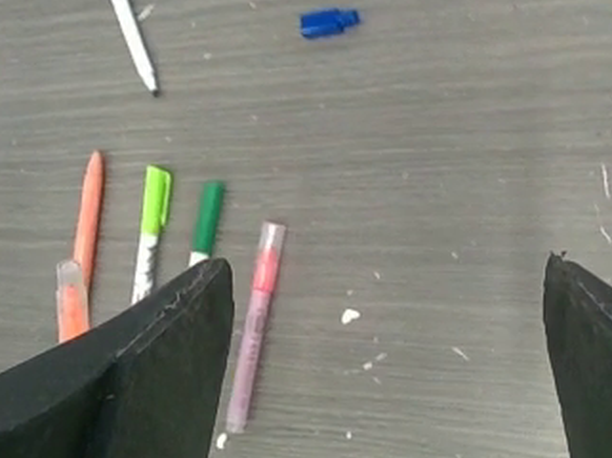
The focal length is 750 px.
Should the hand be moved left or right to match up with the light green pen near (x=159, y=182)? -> left
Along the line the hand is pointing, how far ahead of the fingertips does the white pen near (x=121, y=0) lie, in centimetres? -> about 31.9 cm
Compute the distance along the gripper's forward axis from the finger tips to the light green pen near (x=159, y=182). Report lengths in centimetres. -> about 20.8 cm
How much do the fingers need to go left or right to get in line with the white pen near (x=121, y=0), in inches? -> left 6.9 in
